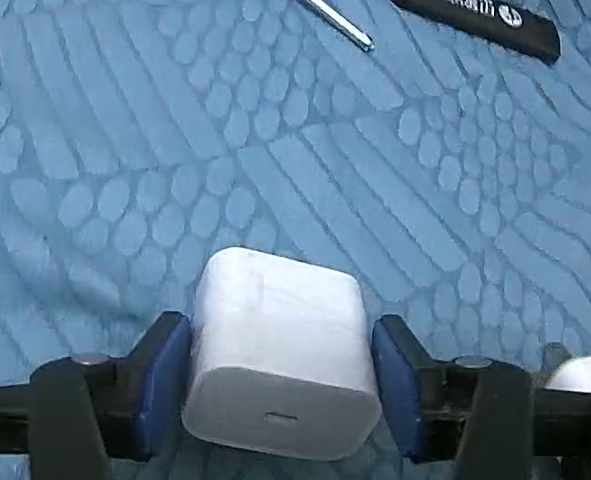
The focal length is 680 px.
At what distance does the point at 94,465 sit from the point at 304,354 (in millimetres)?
67

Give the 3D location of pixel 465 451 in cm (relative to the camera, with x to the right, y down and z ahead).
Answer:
(2.1, 2.6, 7.8)

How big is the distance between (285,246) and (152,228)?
4.2 centimetres

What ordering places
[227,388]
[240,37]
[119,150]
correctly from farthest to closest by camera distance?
1. [240,37]
2. [119,150]
3. [227,388]

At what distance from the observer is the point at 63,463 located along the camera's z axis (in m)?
0.074

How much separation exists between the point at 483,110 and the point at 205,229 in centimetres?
12.8

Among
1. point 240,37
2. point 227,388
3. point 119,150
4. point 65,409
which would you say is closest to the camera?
point 65,409

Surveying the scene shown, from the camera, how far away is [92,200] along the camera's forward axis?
0.203m

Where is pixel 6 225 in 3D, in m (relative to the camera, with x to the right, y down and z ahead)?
(-0.086, -0.003, 0.191)

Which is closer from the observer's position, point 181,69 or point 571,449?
point 571,449

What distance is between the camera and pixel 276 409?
0.443 ft

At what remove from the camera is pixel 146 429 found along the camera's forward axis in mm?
100

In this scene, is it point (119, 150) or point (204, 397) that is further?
point (119, 150)

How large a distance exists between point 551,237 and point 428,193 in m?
0.052

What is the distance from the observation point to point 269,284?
5.88 inches

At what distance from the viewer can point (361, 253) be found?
221mm

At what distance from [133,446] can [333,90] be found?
17.7 cm

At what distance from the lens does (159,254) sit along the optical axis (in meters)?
0.201

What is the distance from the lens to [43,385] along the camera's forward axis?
93mm

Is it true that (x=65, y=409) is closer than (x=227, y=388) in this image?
Yes

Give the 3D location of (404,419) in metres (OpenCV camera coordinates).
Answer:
(0.019, 0.031, 0.113)

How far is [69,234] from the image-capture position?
0.643 ft

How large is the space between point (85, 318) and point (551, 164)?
188mm
